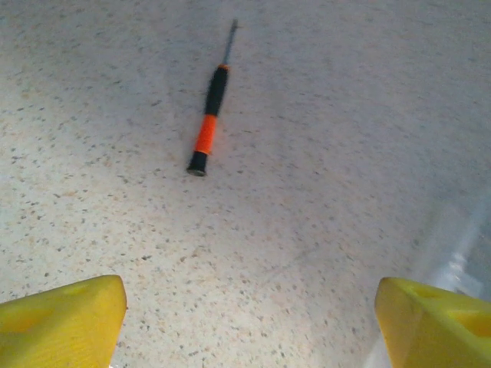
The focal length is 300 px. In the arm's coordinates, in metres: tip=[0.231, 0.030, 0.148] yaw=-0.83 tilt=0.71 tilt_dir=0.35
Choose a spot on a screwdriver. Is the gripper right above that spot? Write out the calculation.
Screwdriver: at (196, 168)
Going straight down, the gripper lands at: (192, 259)
Gap right in the picture ≈ -0.001 m
Gap up in the picture ≈ 0.067 m
Picture right, in the arm's axes = (cos(yaw), sin(yaw)) = (cos(-0.83), sin(-0.83)) = (0.675, -0.738)
Picture up, in the arm's axes = (-sin(yaw), cos(yaw)) = (0.738, 0.675)
Move = gap right × picture right + gap up × picture up = -0.001 × (0.675, -0.738) + 0.067 × (0.738, 0.675) = (0.049, 0.046) m
Goal = tip + move = (0.231, 0.030) + (0.049, 0.046) = (0.280, 0.076) m
Length of the move = √(0.049² + 0.046²) = 0.067 m
Lined up (within 0.02 m)? 0.067 ≥ 0.02, so no
